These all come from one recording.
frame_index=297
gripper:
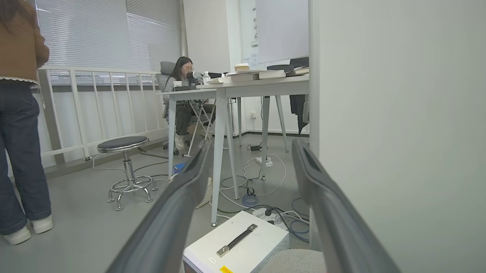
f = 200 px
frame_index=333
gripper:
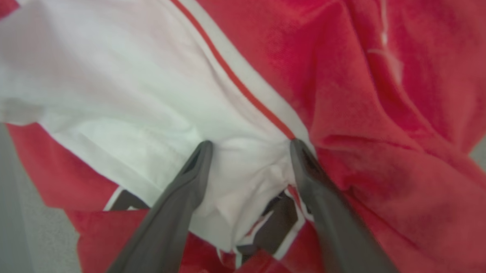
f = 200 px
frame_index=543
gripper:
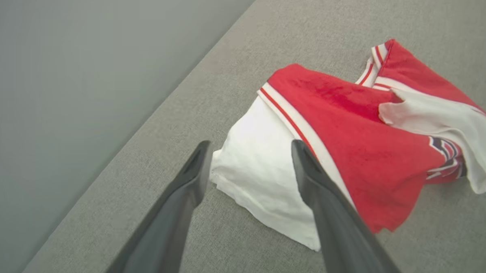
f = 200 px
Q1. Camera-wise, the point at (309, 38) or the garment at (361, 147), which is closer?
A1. the garment at (361, 147)

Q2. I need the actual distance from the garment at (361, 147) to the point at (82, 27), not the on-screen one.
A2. ~0.455 m

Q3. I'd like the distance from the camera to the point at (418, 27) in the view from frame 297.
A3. ~0.416 m

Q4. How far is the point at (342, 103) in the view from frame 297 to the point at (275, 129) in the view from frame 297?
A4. ~2.708 m

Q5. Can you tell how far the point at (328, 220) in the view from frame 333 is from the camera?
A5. ~0.067 m

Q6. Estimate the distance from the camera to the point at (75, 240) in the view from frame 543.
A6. ~0.235 m

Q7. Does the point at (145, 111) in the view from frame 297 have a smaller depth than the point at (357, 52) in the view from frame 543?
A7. no

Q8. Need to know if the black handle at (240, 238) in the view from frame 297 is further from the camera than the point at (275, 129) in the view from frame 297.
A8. no

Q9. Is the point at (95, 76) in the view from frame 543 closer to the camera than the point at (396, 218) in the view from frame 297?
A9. yes

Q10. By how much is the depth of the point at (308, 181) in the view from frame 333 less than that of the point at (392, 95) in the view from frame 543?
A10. 0.094 m

